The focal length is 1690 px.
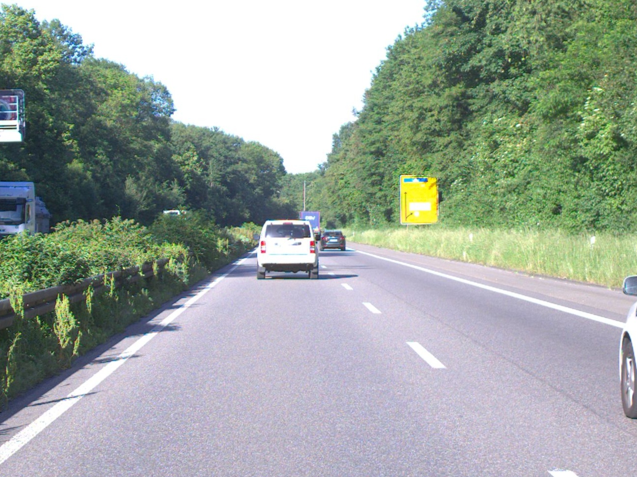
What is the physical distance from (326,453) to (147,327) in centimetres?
1393

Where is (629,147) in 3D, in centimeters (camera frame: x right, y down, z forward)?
(1099, -319, 5985)

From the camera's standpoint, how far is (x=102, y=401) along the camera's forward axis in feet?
47.8

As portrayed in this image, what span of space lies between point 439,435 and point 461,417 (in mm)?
1081

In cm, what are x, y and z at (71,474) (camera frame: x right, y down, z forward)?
(-150, 142, 1024)

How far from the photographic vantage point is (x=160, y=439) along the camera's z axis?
1200 centimetres

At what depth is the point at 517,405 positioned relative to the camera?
1437cm

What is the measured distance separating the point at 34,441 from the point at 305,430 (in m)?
2.06

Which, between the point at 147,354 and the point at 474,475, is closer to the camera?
the point at 474,475

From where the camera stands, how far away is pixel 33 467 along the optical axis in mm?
10448

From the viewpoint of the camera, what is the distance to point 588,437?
485 inches

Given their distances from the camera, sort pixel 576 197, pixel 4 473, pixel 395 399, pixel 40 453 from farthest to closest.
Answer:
pixel 576 197
pixel 395 399
pixel 40 453
pixel 4 473

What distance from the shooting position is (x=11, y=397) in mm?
13822

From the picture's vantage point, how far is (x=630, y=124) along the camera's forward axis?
56.4 meters

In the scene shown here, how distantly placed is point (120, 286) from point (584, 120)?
38.4 meters

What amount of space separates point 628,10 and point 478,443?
51.6m

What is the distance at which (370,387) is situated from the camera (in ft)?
52.3

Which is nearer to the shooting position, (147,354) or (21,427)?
(21,427)

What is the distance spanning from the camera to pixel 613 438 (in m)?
12.2

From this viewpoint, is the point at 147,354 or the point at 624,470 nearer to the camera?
the point at 624,470

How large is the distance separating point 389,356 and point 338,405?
5.37m

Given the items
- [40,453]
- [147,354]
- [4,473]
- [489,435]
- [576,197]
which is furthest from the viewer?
[576,197]

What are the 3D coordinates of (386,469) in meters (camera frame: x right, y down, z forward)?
(0.43, 1.44, 10.62)
